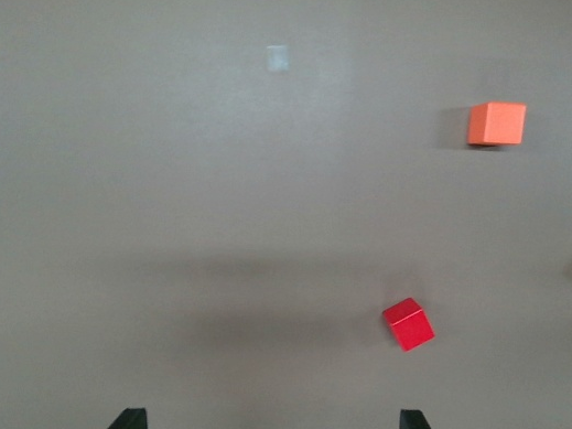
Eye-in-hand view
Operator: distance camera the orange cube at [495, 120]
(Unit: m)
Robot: I'd say 0.527 m.
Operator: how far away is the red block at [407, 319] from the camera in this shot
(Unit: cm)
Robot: Maybe 58.0 cm.
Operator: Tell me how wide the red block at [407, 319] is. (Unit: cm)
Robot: Best guess: 5.1 cm.
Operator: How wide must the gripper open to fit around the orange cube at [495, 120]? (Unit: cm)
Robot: roughly 6.4 cm
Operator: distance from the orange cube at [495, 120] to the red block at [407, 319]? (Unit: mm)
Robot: The distance is about 277 mm.
